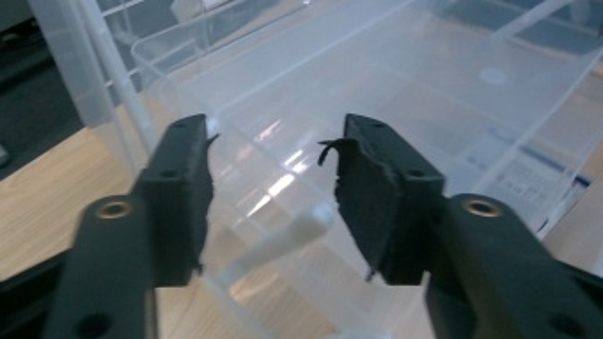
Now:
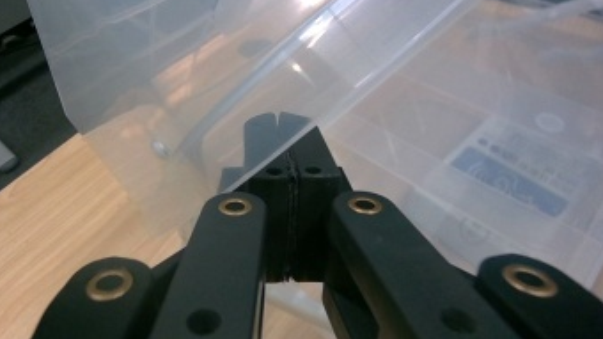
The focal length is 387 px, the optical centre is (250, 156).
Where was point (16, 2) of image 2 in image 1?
[18, 2]
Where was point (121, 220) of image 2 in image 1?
hidden
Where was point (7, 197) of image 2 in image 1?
[9, 187]
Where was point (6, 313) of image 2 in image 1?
hidden
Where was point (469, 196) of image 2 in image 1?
hidden
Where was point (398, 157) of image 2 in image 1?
hidden
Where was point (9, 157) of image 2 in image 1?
[1, 153]
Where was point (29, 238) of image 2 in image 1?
[28, 227]
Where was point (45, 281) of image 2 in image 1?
hidden
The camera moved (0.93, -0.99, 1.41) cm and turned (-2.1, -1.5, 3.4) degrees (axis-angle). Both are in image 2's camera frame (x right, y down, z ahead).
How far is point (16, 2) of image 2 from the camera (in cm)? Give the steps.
In image 1: (18, 2)
Lens distortion: small
Without the rotation = (18, 2) rotated by (2.1, 1.5, -3.4) degrees = (19, 2)
Parallax in x = 19 − 16 = 3 px, too small to triangulate
Depth ≈ 157.3 cm
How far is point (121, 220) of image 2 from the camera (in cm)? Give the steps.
In image 1: hidden, so can't triangulate
Depth ≈ 35.2 cm
